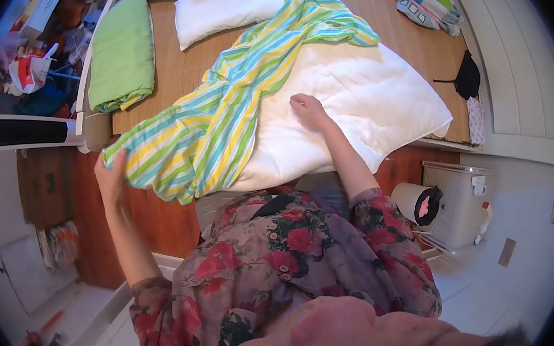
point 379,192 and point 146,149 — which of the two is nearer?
point 146,149

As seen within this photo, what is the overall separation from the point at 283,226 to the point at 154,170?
27.2 cm

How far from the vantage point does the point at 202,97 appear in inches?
18.18

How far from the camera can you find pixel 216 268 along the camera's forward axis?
0.801 ft

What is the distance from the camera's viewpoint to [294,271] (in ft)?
0.845

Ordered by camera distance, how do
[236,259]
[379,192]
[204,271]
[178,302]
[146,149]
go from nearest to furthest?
[178,302] < [204,271] < [236,259] < [146,149] < [379,192]

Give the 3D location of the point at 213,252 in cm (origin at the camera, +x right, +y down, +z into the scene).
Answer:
(-9.5, 12.0, 27.9)

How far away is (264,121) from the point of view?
1.960 feet

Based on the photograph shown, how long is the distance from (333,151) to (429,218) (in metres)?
0.883

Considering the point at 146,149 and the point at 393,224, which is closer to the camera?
the point at 393,224

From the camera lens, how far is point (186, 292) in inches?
8.50

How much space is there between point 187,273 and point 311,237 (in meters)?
0.198

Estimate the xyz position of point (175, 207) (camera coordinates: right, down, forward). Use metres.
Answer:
(-0.581, 0.200, 1.049)

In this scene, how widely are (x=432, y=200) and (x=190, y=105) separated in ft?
3.979

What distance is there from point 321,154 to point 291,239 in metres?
0.274

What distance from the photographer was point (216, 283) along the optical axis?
239 mm

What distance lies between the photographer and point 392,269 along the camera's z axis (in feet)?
0.658

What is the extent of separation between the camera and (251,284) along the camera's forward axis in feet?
0.778

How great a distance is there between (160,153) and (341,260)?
36.7 centimetres

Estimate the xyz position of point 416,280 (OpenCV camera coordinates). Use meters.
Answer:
(0.173, 0.131, 0.179)

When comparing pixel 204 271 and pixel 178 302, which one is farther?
pixel 204 271

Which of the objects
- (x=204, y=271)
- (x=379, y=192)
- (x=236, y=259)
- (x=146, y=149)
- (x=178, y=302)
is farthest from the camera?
(x=379, y=192)

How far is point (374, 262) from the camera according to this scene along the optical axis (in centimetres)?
22.1
